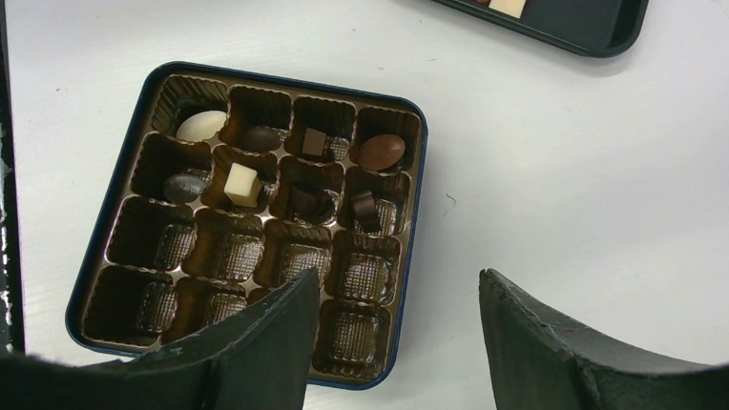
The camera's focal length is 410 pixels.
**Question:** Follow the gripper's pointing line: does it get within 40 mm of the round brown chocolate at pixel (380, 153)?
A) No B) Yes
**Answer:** A) No

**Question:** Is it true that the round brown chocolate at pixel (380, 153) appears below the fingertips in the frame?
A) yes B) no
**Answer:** B) no

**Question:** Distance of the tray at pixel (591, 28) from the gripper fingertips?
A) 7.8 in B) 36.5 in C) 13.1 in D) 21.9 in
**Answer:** C) 13.1 in

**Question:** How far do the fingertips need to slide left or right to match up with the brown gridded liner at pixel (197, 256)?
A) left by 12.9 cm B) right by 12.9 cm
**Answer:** A) left by 12.9 cm

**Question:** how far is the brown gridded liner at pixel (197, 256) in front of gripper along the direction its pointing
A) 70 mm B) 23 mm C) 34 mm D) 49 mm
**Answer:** A) 70 mm

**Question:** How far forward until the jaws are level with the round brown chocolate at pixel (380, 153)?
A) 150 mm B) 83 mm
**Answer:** A) 150 mm

